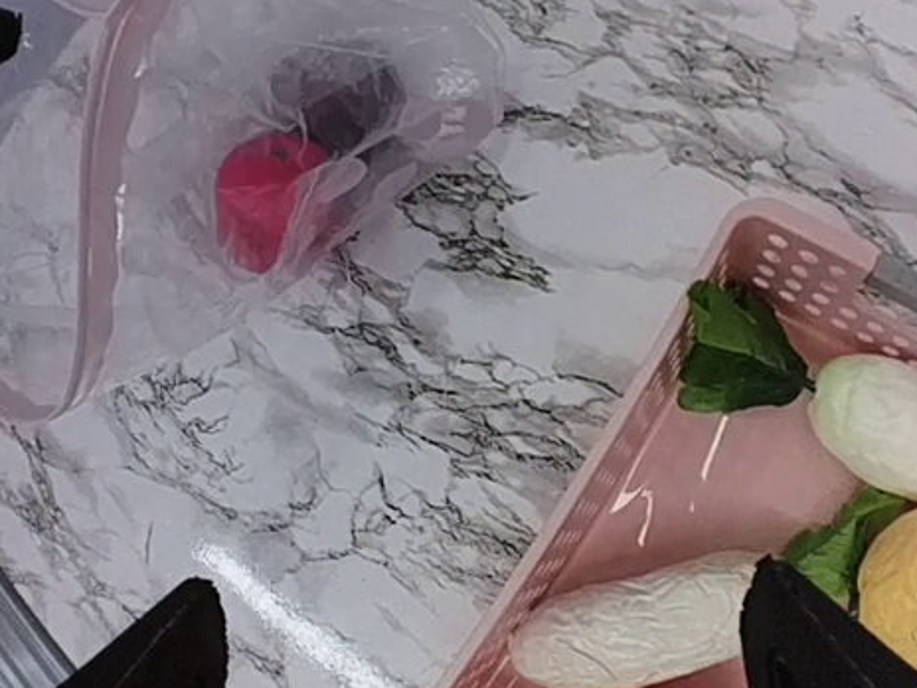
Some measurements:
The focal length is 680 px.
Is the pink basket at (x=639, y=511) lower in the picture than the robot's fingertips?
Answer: No
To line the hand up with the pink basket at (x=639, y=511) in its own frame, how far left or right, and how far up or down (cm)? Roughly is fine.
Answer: 8 centimeters right and 15 centimeters down
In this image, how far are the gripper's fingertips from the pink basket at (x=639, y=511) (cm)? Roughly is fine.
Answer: Around 24 centimeters
